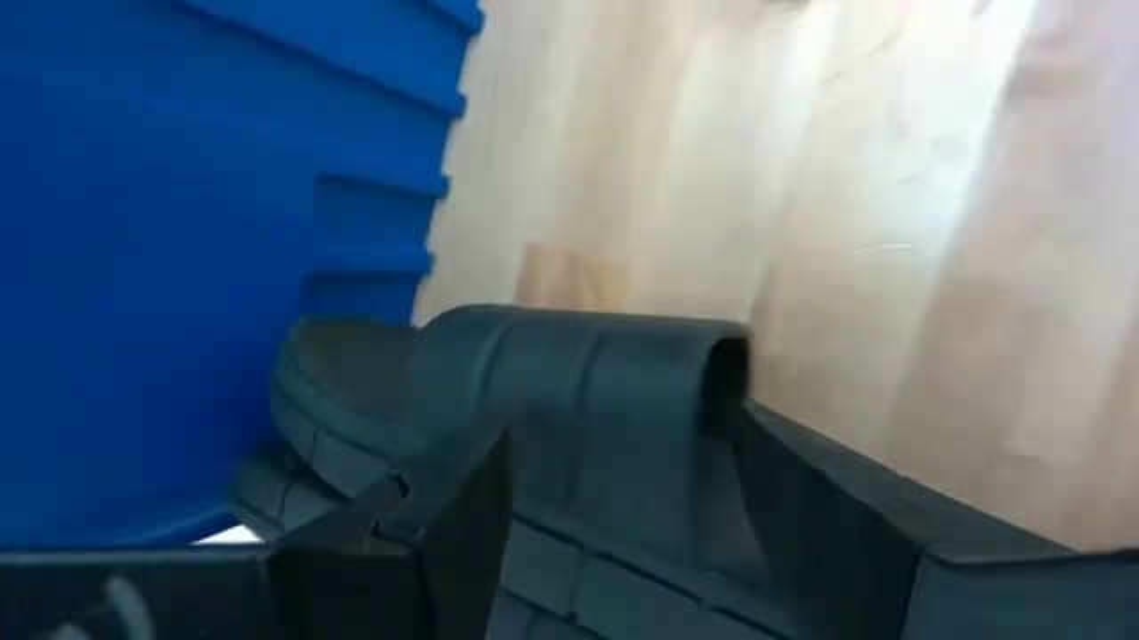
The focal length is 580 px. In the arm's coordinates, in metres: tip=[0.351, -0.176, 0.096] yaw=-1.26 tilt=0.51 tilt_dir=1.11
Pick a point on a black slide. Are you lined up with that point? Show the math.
Black slide: at (570, 381)
Spot straight below the gripper: (636, 420)
Gap right in the picture ≈ -0.015 m
Gap up in the picture ≈ 0.007 m
Picture right, in the arm's axes = (cos(yaw), sin(yaw)) = (cos(-1.26), sin(-1.26)) = (0.306, -0.952)
Picture up, in the arm's axes = (-sin(yaw), cos(yaw)) = (0.952, 0.306)
Move = gap right × picture right + gap up × picture up = -0.015 × (0.306, -0.952) + 0.007 × (0.952, 0.306) = (0.002, 0.016) m
Target = tip + move = (0.351, -0.176) + (0.002, 0.016) = (0.353, -0.160) m
Length of the move = √(0.002² + 0.016²) = 0.016 m
Lined up (within 0.02 m)? 0.016 < 0.02, so yes
